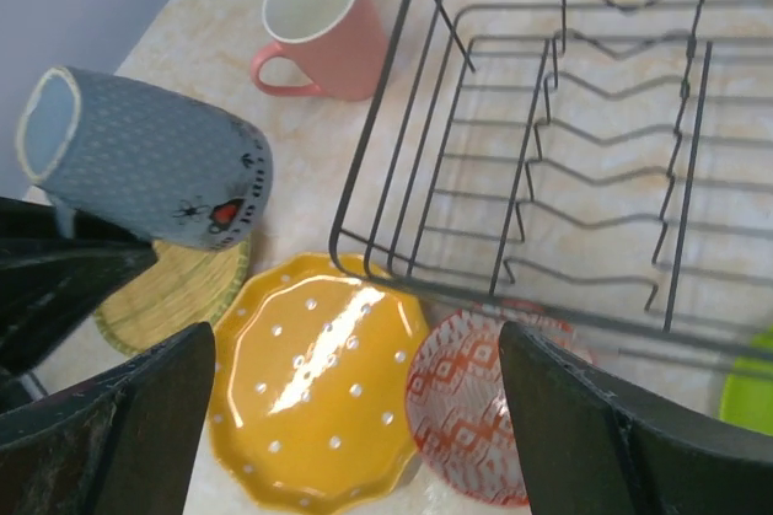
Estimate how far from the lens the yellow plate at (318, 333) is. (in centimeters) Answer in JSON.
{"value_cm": 41.7}
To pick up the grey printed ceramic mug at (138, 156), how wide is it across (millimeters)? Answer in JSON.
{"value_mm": 58}
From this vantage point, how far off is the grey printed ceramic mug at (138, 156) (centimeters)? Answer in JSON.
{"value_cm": 20.0}
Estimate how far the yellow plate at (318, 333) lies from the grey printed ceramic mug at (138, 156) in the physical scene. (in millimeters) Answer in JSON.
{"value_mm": 243}
